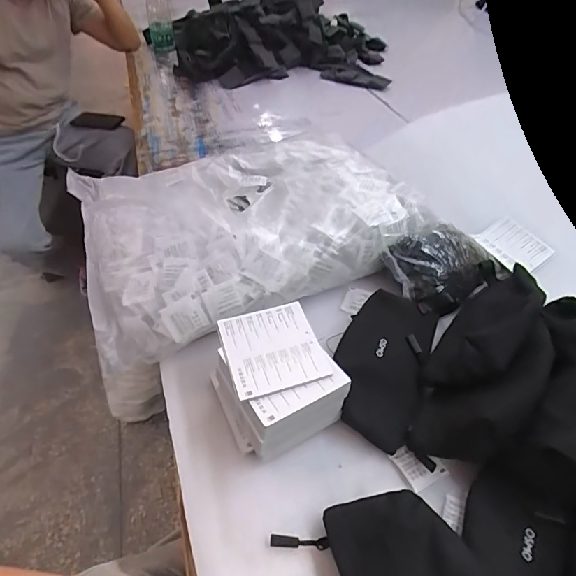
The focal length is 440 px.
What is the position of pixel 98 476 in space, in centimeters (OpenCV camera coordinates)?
(-53.2, 53.0, 122.7)

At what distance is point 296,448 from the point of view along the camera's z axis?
1.388 feet

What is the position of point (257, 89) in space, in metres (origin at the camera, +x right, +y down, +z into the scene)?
(-0.083, -0.541, 1.191)

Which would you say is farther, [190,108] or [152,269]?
[190,108]

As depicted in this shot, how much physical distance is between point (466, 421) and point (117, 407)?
1.14m

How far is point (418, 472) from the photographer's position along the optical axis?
403mm

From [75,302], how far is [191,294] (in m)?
1.40

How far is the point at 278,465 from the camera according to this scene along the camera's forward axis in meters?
0.41

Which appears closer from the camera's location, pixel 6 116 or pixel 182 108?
pixel 182 108

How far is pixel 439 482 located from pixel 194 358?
28.4cm

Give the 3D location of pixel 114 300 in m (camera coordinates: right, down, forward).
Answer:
(-0.206, 0.015, 0.518)

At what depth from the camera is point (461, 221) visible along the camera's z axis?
0.94 metres

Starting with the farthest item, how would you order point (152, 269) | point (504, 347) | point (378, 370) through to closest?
point (152, 269) > point (378, 370) > point (504, 347)

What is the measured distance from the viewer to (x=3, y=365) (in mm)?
1513

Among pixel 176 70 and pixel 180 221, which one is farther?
pixel 176 70

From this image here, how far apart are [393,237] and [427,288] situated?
7.8 centimetres

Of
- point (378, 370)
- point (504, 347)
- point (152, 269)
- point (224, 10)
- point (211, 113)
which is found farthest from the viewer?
point (224, 10)

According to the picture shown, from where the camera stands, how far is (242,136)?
38.18 inches

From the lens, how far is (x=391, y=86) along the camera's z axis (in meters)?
1.17

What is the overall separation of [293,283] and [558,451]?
302mm

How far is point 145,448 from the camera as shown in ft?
4.19

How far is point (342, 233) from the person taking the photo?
54.9 cm

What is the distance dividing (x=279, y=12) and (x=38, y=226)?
1.01 meters
